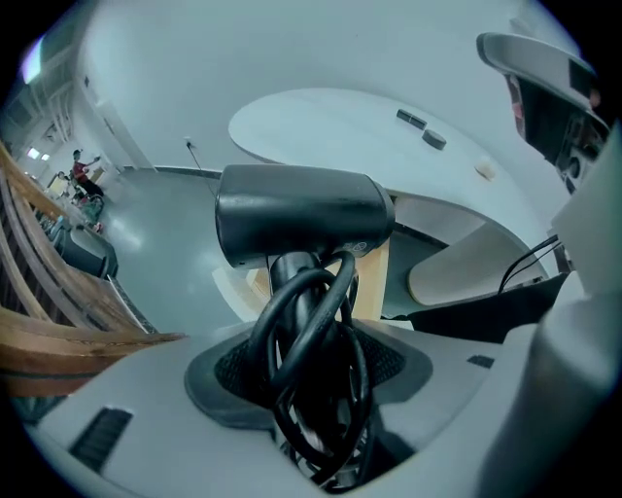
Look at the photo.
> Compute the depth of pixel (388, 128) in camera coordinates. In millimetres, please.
215
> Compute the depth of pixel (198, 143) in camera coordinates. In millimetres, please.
866
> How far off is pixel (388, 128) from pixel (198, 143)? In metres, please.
1.40
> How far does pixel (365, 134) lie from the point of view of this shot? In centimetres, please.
20
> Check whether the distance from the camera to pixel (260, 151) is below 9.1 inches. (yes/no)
yes
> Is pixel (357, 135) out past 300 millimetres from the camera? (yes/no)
no
